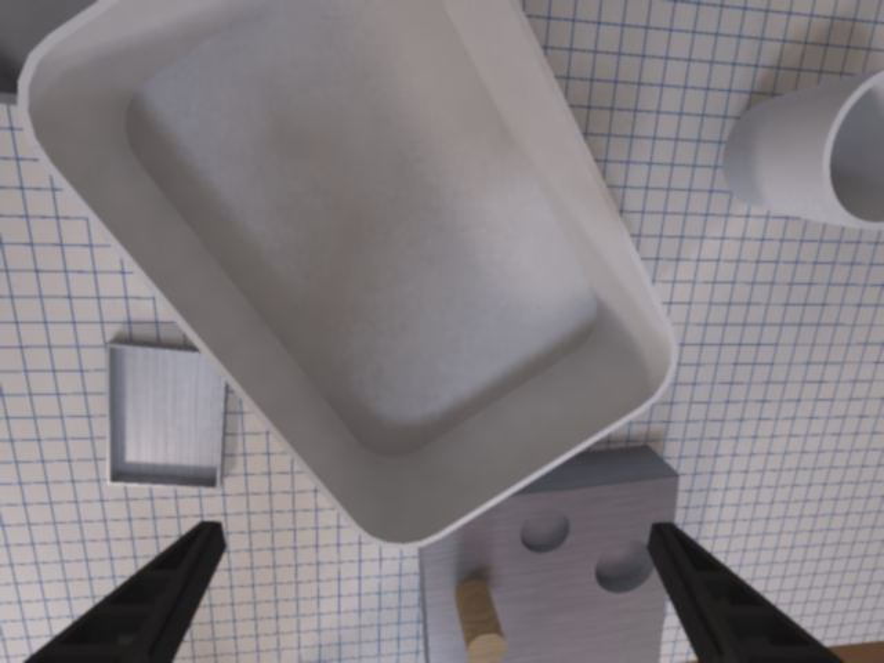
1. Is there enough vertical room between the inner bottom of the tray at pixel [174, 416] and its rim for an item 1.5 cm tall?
no
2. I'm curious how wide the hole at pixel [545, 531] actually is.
3.1 cm
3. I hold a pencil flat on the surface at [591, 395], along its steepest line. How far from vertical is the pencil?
0 deg
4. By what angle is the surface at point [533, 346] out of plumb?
90 deg
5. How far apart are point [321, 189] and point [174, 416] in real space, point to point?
15.4 cm
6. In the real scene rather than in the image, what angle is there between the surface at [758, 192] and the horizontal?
85 deg
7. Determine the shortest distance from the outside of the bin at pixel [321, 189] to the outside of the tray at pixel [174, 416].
2.2 cm
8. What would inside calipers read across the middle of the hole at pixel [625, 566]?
4.1 cm
